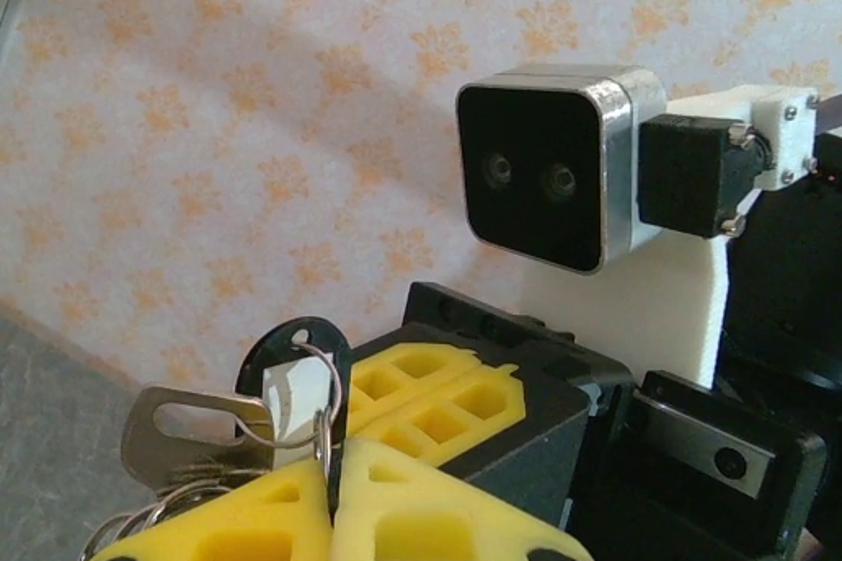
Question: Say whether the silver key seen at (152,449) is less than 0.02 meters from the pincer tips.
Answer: no

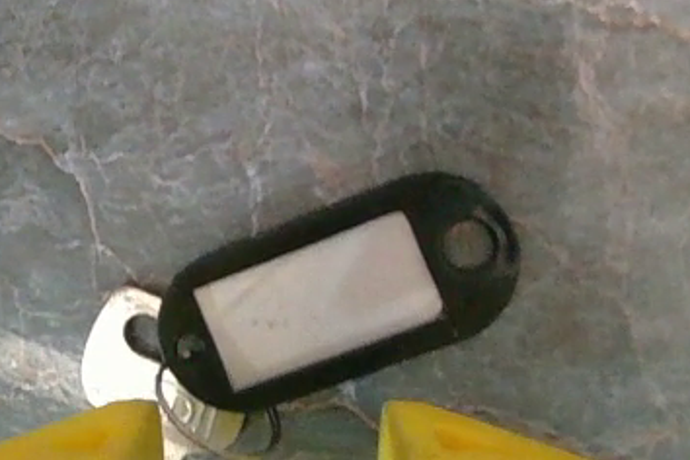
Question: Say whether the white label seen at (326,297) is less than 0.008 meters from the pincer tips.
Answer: no

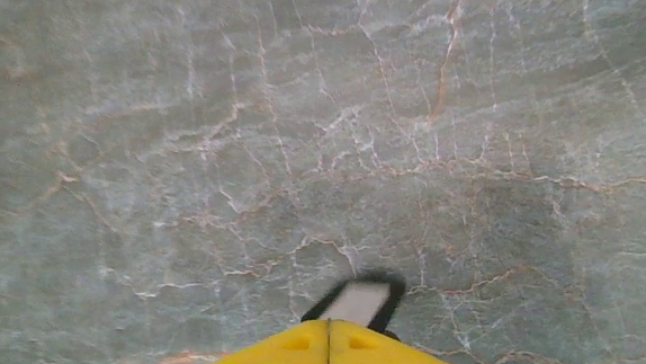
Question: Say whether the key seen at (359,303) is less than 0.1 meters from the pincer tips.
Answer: yes

